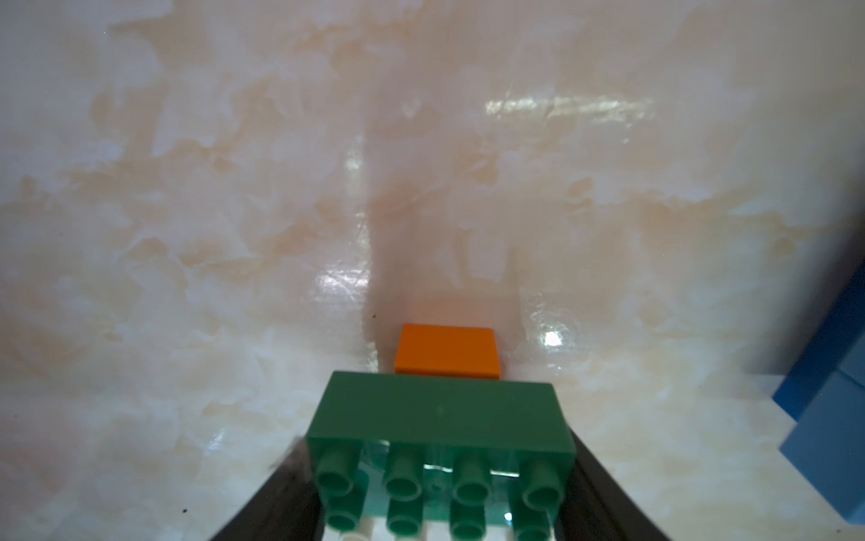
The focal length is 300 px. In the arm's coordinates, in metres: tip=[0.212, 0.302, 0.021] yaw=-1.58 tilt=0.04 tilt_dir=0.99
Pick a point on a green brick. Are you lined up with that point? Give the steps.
Green brick: pixel (457, 440)
Where the gripper would land: (434, 436)
Error right in the image ≈ 0.006 m
Error up in the image ≈ 0.025 m
Image right, in the arm's axes = (cos(yaw), sin(yaw)) = (cos(-1.58), sin(-1.58)) = (-0.009, -1.000)
Image up, in the arm's axes = (-sin(yaw), cos(yaw)) = (1.000, -0.009)
Move = error right * image right + error up * image up = 0.006 * (-0.009, -1.000) + 0.025 * (1.000, -0.009) = (0.025, -0.006) m
New position = tip + move = (0.212, 0.302) + (0.025, -0.006) = (0.237, 0.296) m
Length of the move = sqrt(0.025^2 + (-0.006)^2) = 0.026 m
Lined up (within 0.02 m)? 0.026 >= 0.02, so no
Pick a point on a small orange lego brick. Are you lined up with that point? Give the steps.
Small orange lego brick: pixel (454, 352)
Where the gripper would land: (434, 436)
Error right in the image ≈ 0.006 m
Error up in the image ≈ 0.025 m
Image right, in the arm's axes = (cos(yaw), sin(yaw)) = (cos(-1.58), sin(-1.58)) = (-0.009, -1.000)
Image up, in the arm's axes = (-sin(yaw), cos(yaw)) = (1.000, -0.009)
Move = error right * image right + error up * image up = 0.006 * (-0.009, -1.000) + 0.025 * (1.000, -0.009) = (0.025, -0.006) m
New position = tip + move = (0.212, 0.302) + (0.025, -0.006) = (0.237, 0.296) m
Length of the move = sqrt(0.025^2 + (-0.006)^2) = 0.026 m
Lined up (within 0.02 m)? 0.026 >= 0.02, so no
